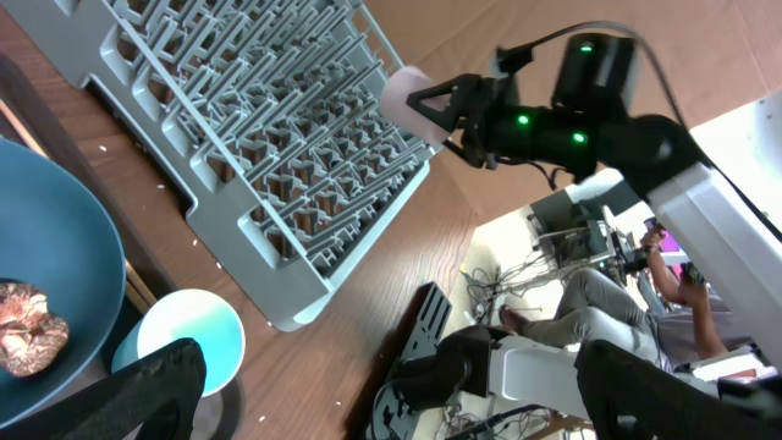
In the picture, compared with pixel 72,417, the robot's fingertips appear higher.
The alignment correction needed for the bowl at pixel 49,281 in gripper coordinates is 10.4 inches left and 4.0 inches down.
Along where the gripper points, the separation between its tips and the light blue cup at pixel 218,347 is 6.6 inches.
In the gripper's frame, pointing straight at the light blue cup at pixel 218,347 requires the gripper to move down.
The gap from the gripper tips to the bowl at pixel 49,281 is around 13.1 inches.
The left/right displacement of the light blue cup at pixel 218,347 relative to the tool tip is 5.5 inches left.
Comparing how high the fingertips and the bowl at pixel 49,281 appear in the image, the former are lower.
